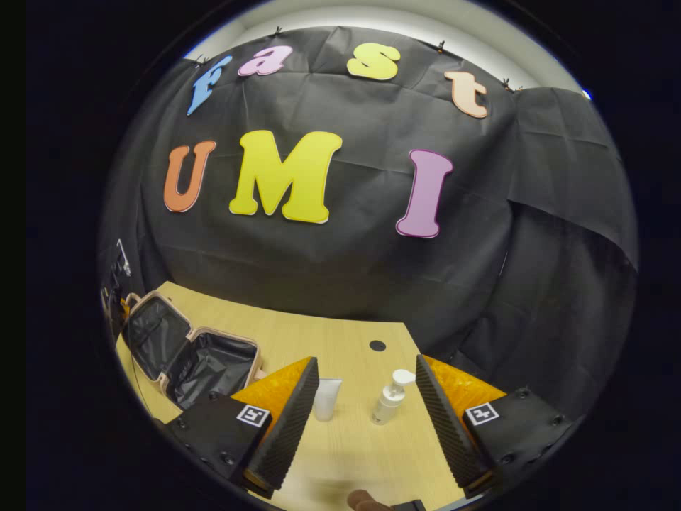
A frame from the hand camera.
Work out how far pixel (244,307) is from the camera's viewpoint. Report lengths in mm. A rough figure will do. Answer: About 765mm.
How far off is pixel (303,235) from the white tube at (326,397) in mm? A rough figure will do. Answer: About 539mm.
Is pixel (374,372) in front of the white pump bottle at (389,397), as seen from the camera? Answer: No.
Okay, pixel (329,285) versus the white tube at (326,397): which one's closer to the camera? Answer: The white tube at (326,397).
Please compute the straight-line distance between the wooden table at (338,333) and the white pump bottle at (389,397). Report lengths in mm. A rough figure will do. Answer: About 399mm.
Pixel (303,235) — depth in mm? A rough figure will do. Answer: About 728mm.
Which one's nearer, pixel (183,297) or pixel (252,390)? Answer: Pixel (252,390).
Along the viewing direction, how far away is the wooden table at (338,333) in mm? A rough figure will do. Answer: About 713mm.
